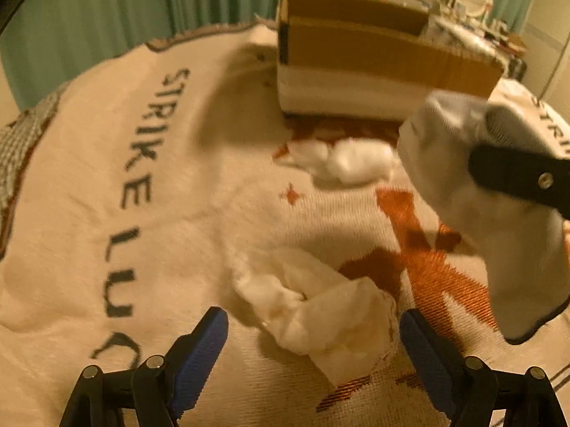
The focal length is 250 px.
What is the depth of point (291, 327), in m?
0.122
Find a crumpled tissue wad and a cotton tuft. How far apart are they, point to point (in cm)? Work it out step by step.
Crumpled tissue wad: at (315, 308), depth ≈ 12.0 cm
Cotton tuft: at (352, 160), depth ≈ 17.8 cm
Offset across the image ≈ 9.8 cm
Depth offset = 17.8 - 12.0 = 5.8 cm
Total distance = √(offset across the image² + depth offset²) = √(9.8² + 5.8²) = 11.4 cm
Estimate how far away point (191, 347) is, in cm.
7.9
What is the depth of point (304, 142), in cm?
21.6
